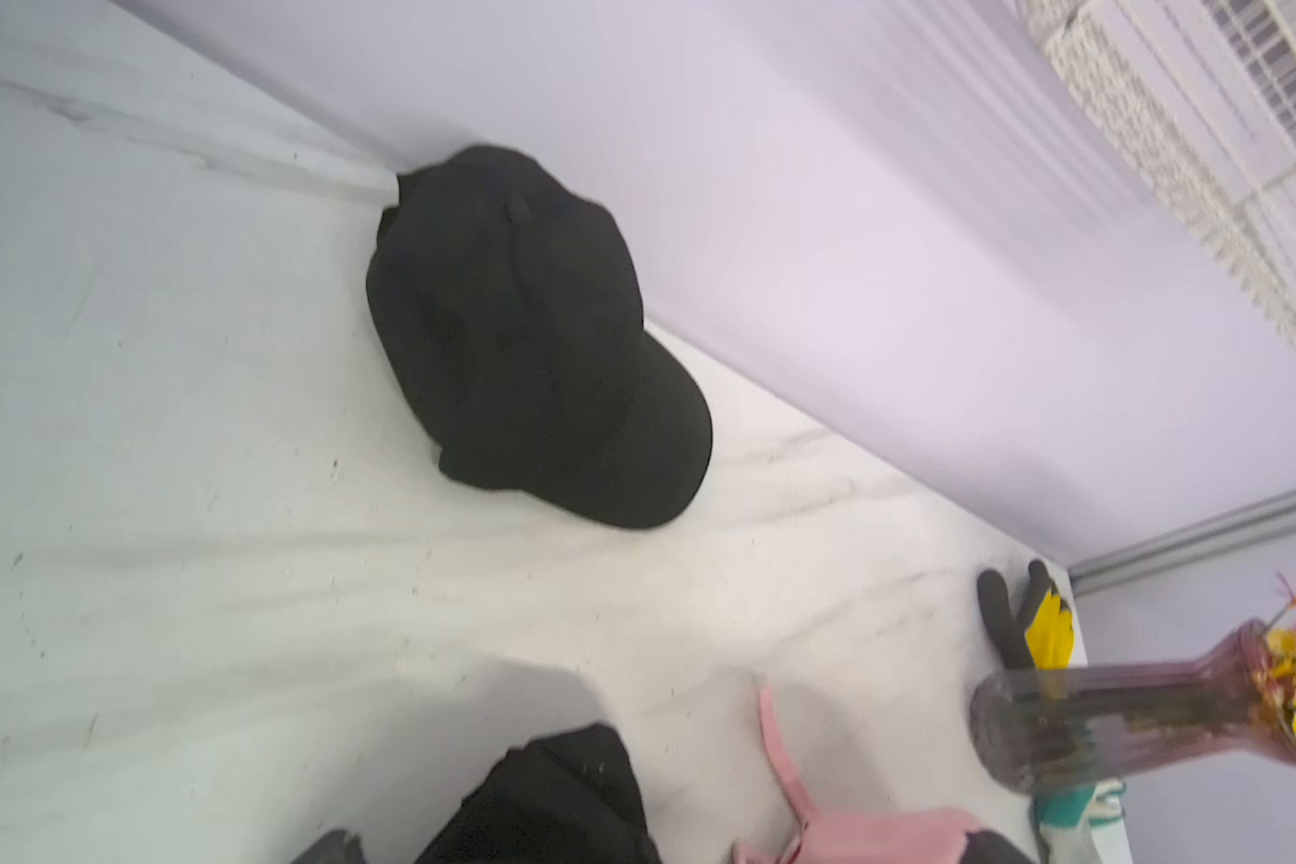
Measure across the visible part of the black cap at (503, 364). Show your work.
Real span ~ 14.7 cm
Opposite edges: (413, 410), (640, 296)
Apparent span = sqrt((640 - 413)**2 + (410 - 296)**2) = 254 px
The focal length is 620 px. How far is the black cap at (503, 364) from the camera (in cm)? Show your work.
Depth = focal length * real span / apparent span = 620 * 14.7 / 254 = 35.9 cm
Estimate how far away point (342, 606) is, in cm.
32.0
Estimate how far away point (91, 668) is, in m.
0.26
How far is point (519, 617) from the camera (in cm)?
37.1
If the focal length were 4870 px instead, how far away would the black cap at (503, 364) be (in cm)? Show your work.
Depth = focal length * real span / apparent span = 4870 * 14.7 / 254 = 281.8 cm
